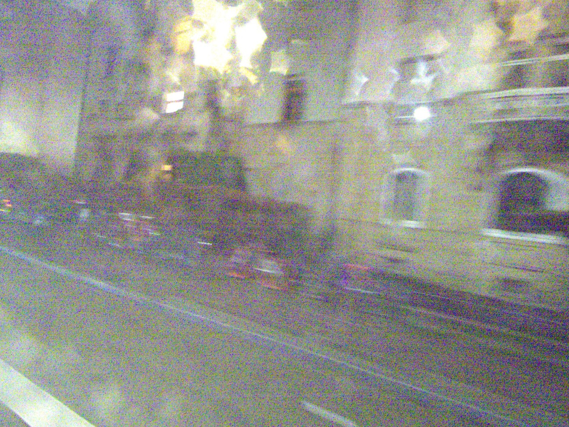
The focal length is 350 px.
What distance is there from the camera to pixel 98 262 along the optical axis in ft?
26.1

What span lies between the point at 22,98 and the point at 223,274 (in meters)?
36.4

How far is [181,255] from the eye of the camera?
8826mm

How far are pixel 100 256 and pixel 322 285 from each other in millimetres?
5525

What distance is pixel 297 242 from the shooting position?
8582mm

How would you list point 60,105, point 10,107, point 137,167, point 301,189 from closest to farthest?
point 301,189 → point 137,167 → point 60,105 → point 10,107

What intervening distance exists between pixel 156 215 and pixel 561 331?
9207mm

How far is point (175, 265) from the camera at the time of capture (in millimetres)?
8516

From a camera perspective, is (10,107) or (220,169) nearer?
(220,169)

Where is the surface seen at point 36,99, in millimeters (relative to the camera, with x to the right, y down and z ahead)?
(-23179, -10319, 34453)

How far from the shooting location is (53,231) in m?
12.9

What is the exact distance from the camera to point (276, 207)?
1013cm

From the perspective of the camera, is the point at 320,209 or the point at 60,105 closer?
the point at 320,209

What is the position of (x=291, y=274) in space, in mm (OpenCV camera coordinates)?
(163, 1302, 7782)

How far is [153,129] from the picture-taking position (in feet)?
55.4

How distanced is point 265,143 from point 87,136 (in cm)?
1104

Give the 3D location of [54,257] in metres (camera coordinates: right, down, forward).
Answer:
(-5.07, 0.93, 7.99)

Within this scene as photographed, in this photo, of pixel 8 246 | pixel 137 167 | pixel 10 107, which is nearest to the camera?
pixel 8 246

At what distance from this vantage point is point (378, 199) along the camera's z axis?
12.4 meters

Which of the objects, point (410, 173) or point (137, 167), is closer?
point (410, 173)

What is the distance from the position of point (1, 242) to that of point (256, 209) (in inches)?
253

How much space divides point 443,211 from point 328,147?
16.2ft

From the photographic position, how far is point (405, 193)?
12.5 meters
